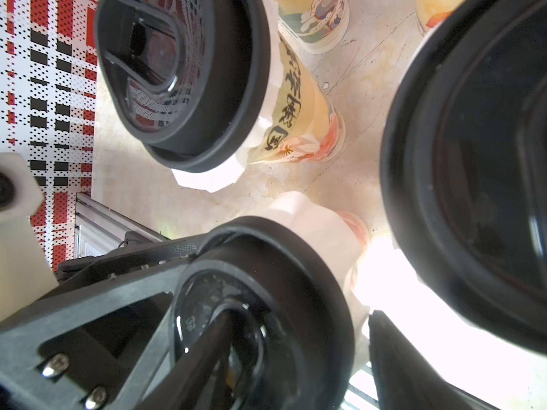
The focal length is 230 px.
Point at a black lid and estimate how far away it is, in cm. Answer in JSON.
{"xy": [185, 53], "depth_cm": 7.7}
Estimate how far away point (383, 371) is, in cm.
8.0
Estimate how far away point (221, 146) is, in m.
0.094
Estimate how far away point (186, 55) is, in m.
0.077
